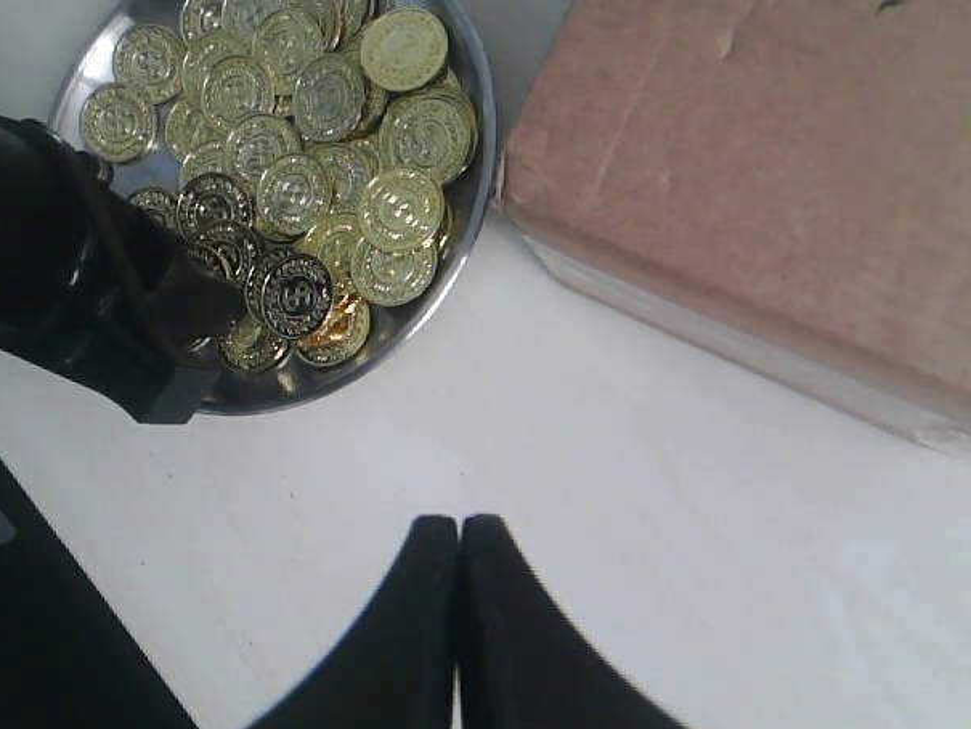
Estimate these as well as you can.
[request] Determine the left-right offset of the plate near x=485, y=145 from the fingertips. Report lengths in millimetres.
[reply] right 12 mm
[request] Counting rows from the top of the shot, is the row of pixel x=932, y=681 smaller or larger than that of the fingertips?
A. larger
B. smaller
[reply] A.
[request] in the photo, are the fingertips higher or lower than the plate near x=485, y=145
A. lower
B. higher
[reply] A.
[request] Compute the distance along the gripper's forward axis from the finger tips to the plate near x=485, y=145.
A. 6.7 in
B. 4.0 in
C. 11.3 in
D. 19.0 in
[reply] A.
